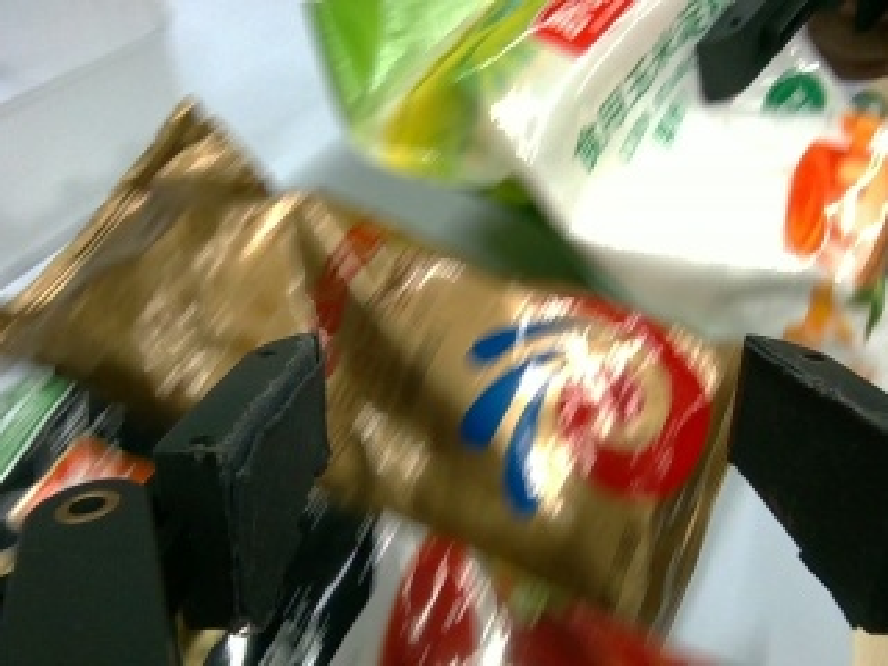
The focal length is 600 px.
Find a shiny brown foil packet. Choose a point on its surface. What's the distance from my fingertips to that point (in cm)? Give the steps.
Where the fingertips would meet: at (528, 373), depth ≈ 11.4 cm
Shiny brown foil packet: at (528, 409), depth ≈ 14.1 cm
Ahead = object depth - fingertip depth = 14.1 - 11.4 = 2.7 cm
Right of the fingertips ≈ 0.2 cm
Down from the fingertips ≈ 1.0 cm
Straight-line distance = √(ahead² + right² + down²) = √(2.7² + 0.2² + 1.0²) = 2.9 cm
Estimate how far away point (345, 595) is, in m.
0.123
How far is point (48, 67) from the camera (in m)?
0.245
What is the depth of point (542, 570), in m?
0.130
